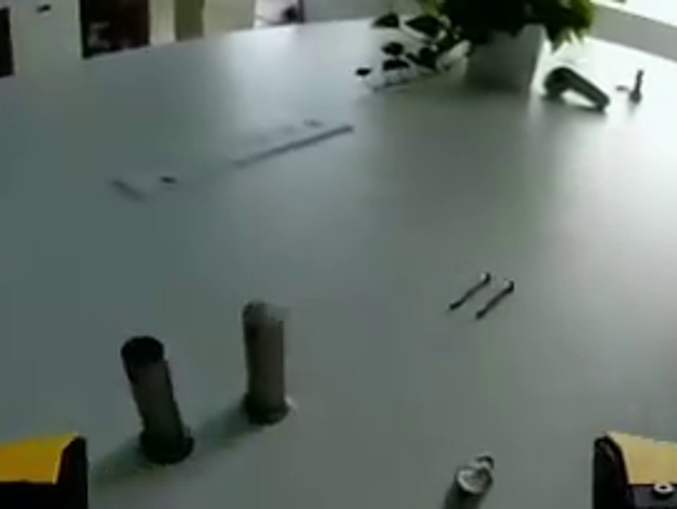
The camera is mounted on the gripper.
Q: Is the surface at <442, 427> set back farther from the camera than the surface at <673, 236>? (yes/no)
A: no
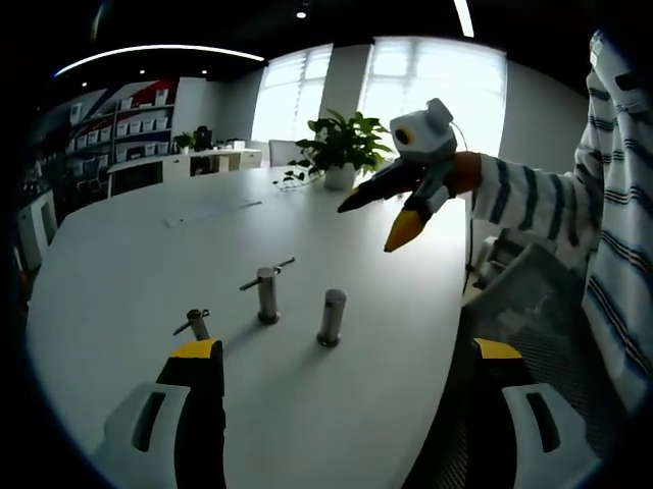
Q: Is the surface at <286, 178> set back farther from the camera than the surface at <308, 213>? (yes/no)
A: yes
